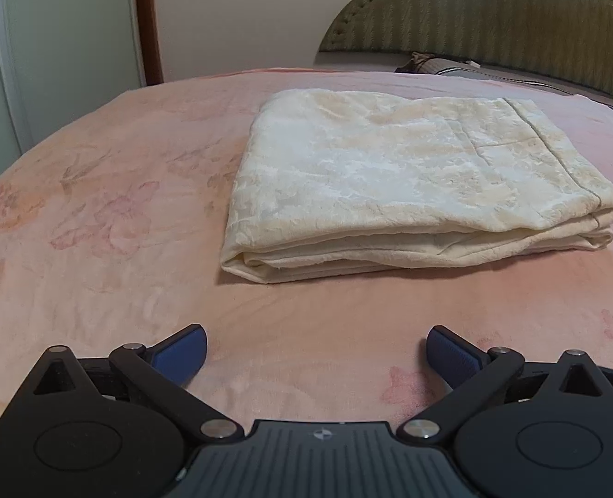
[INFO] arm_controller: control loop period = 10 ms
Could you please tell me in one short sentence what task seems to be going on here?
A piece of cloth seems to be getting folded on a bed.
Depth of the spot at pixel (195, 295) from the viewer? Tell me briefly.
The depth is 17.1cm.
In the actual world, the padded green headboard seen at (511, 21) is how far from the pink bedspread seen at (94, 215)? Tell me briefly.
170.0cm
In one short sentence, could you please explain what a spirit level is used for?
It is used to check whether a surface is perfectly horizontal or vertical.
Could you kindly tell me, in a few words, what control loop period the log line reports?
10 ms
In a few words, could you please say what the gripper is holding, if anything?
Nothing, the jaws look empty
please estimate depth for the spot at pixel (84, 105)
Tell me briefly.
Looks like 96.9cm.
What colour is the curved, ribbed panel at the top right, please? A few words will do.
Olive green
